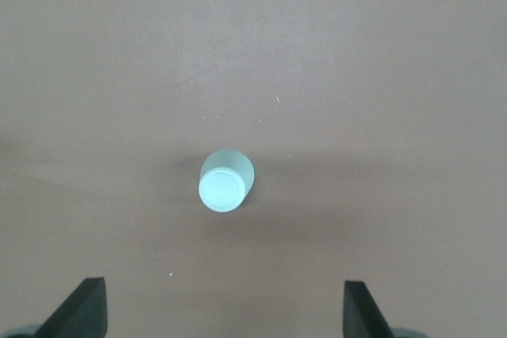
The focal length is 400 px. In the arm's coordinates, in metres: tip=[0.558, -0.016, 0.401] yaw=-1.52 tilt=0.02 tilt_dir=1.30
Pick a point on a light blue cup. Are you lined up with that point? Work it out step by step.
Light blue cup: at (228, 173)
Spot straight below the gripper: (250, 154)
Offset right in the picture ≈ -0.026 m
Offset up in the picture ≈ -0.012 m
Picture right, in the arm's axes = (cos(yaw), sin(yaw)) = (cos(-1.52), sin(-1.52)) = (0.051, -0.999)
Picture up, in the arm's axes = (-sin(yaw), cos(yaw)) = (0.999, 0.051)
Move = offset right * picture right + offset up * picture up = -0.026 * (0.051, -0.999) + (-0.012) * (0.999, 0.051) = (-0.013, 0.025) m
Target = tip + move = (0.558, -0.016) + (-0.013, 0.025) = (0.545, 0.009) m
Distance to move = sqrt((-0.013)^2 + 0.025^2) = 0.028 m
Lined up (within 0.02 m)? 0.028 >= 0.02, so no
